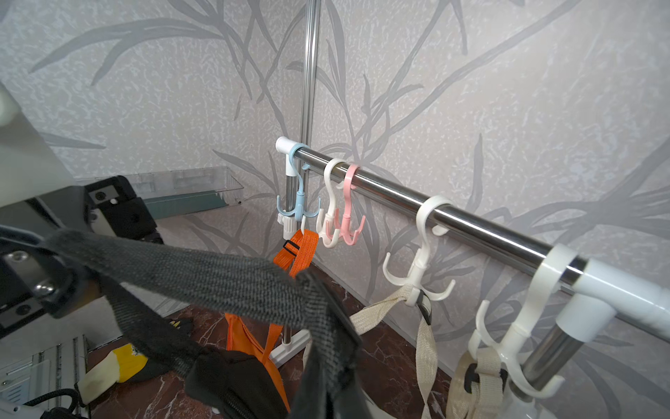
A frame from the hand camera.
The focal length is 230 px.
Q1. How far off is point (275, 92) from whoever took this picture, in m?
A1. roughly 0.770m

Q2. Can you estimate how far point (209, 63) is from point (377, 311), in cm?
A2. roughly 68.8cm

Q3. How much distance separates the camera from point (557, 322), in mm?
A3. roughly 194mm

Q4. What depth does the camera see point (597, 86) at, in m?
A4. roughly 0.388m

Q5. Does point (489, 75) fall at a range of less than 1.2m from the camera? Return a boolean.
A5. true

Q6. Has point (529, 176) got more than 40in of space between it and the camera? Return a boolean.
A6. false

